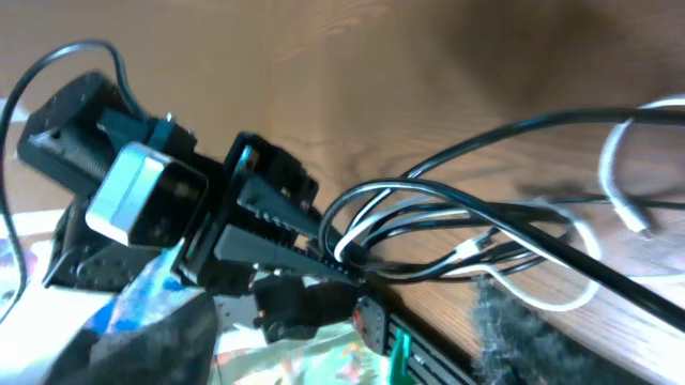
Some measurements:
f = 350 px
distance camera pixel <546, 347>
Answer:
about 2.5 inches
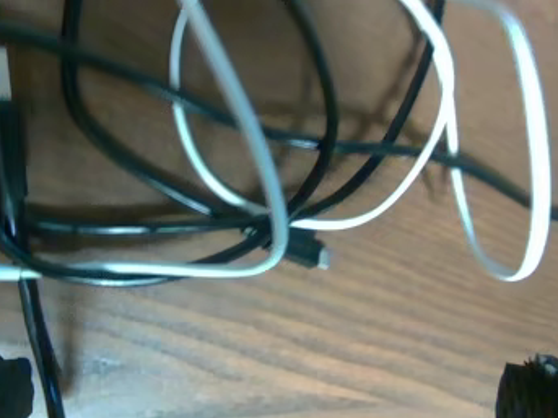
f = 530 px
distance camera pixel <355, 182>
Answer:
about 7.5 inches
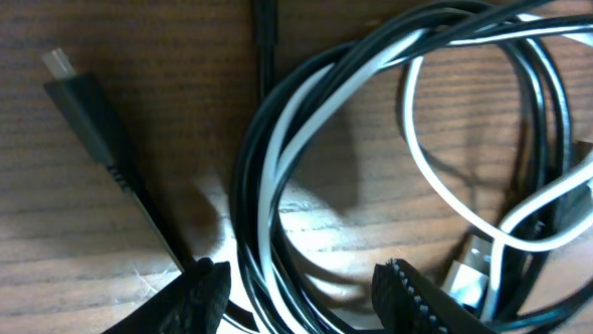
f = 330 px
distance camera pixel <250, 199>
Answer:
about 3.6 inches
